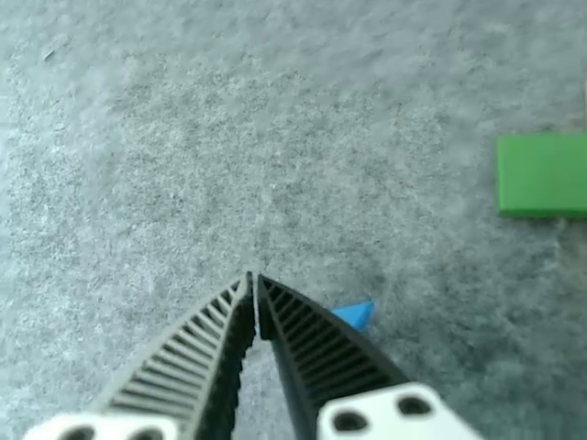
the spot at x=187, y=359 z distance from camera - 9.2 cm
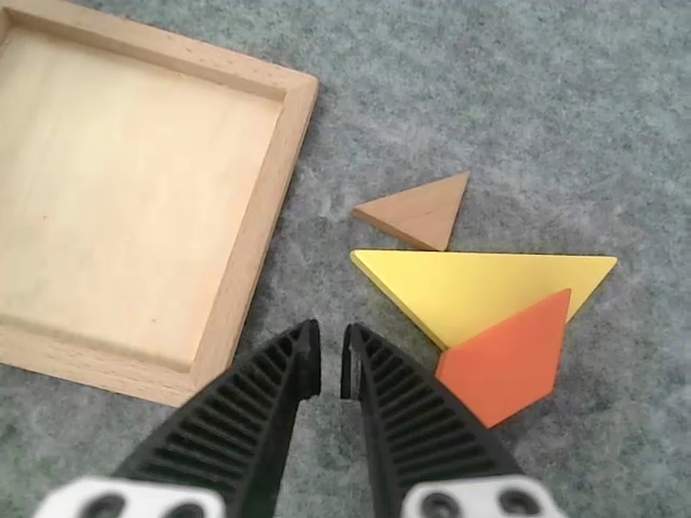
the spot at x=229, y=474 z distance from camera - 8.2 cm
